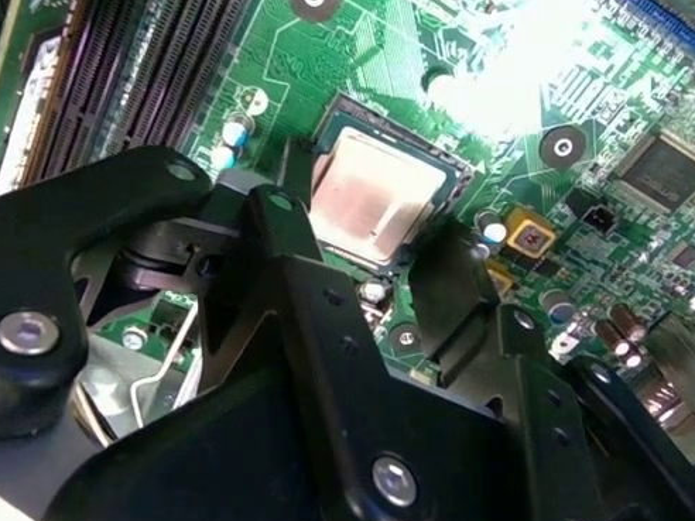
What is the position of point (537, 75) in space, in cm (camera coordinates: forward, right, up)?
(13.7, 4.7, 4.6)

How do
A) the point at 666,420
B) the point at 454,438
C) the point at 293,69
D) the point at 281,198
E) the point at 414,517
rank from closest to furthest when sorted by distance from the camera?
the point at 414,517 < the point at 454,438 < the point at 281,198 < the point at 293,69 < the point at 666,420

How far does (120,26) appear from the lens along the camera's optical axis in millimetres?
125

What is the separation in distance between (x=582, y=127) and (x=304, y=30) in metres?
0.075

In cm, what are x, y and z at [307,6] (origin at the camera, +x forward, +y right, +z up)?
(12.7, -0.9, 5.9)

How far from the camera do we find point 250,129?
143 millimetres

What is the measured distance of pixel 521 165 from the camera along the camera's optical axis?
5.91 inches

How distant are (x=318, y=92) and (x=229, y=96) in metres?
0.022

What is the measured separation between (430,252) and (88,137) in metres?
0.094

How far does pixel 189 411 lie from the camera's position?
0.223 ft

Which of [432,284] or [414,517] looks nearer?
[414,517]

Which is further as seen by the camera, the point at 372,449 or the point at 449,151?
the point at 449,151

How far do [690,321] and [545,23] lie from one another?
10.6 centimetres

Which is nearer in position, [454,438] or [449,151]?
[454,438]

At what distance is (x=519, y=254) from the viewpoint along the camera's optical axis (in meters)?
0.164

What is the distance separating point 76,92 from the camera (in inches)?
5.16

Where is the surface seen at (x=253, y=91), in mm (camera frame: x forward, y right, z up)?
(138, -24, 42)

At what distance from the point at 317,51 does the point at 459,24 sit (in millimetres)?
34

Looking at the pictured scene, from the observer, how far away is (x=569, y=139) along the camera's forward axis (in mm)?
146

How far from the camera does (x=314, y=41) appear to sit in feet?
0.432

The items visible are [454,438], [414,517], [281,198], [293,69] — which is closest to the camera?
[414,517]

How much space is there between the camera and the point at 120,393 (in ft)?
0.608

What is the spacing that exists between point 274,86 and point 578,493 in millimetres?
108
